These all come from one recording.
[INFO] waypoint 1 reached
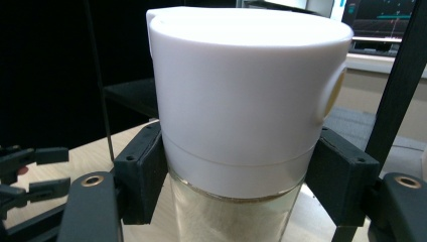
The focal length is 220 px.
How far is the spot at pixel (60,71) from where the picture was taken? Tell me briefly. Somewhere near 0.737 metres.
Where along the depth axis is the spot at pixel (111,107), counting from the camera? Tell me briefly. Roughly 0.651 metres.
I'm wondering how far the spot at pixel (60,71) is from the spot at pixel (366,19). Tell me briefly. 1.635 metres or so.
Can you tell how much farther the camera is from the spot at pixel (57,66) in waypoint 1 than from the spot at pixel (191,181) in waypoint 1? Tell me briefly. Estimated 0.655 metres.
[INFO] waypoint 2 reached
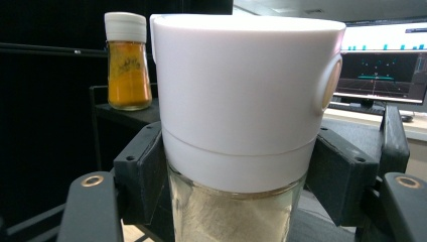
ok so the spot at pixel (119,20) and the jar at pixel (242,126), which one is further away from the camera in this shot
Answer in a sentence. The spot at pixel (119,20) is the more distant one.
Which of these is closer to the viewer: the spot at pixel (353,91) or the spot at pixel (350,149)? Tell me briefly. The spot at pixel (350,149), it seems.
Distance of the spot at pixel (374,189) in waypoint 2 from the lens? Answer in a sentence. It's 0.071 metres away.
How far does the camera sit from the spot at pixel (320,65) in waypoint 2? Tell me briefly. Roughly 0.057 metres.
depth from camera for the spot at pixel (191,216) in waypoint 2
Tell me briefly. Estimated at 0.080 metres.
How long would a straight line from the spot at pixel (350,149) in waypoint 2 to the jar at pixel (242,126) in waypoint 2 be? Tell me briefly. Somewhere around 0.046 metres.
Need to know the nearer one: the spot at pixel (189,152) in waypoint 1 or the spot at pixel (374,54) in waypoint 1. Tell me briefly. The spot at pixel (189,152) in waypoint 1, it seems.
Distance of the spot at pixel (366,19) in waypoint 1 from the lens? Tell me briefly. About 1.325 metres.
